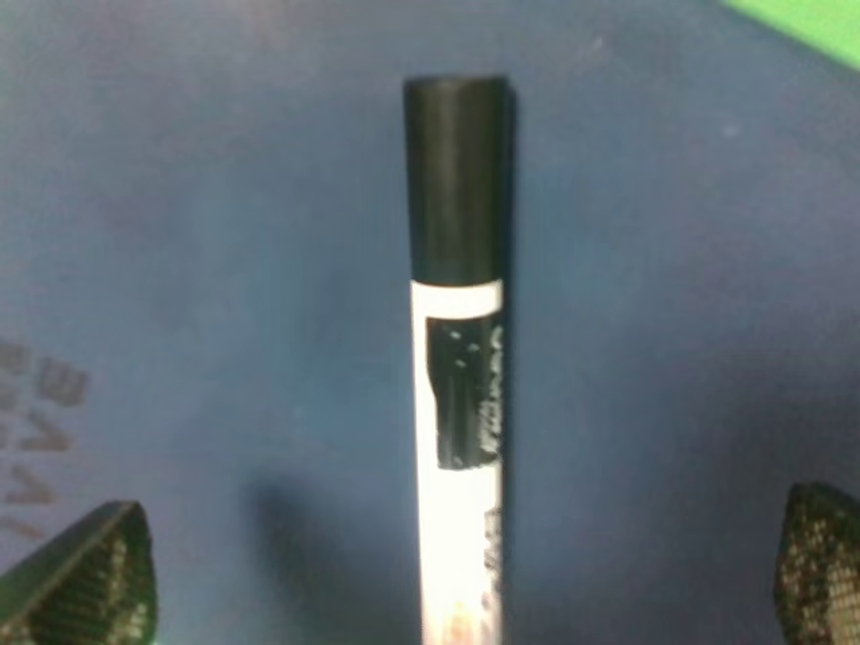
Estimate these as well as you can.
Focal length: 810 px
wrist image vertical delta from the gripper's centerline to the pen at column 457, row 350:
2 cm up
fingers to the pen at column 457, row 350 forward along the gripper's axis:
2 cm
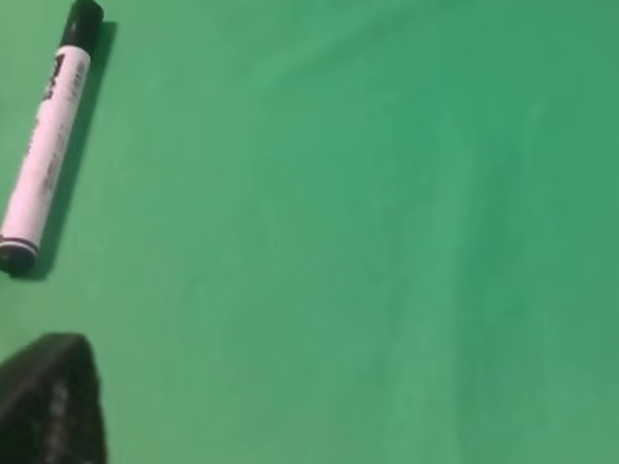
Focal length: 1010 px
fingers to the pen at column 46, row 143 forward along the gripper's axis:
30 cm
